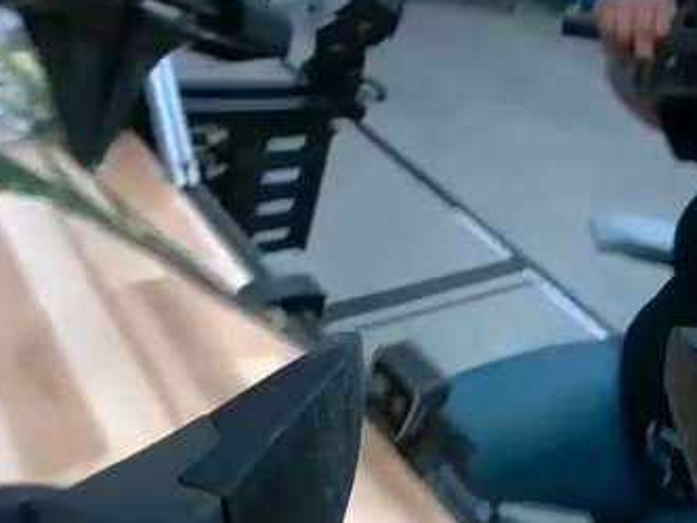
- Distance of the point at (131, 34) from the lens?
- 33.4 cm
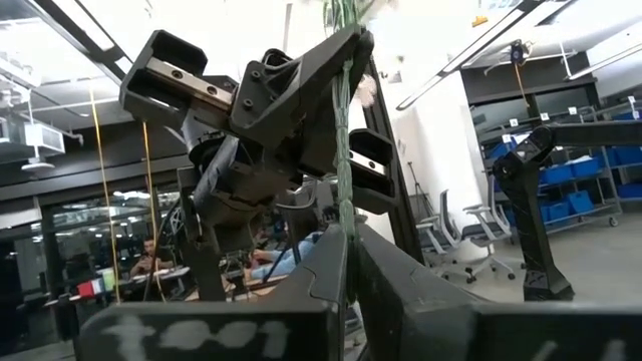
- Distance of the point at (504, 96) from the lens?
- 515.6 cm
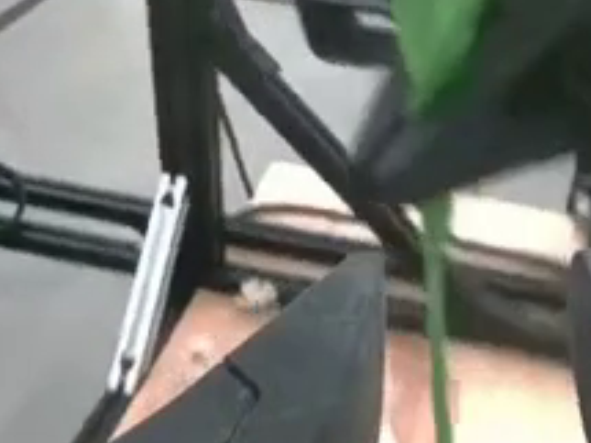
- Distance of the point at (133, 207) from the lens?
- 77.4 cm
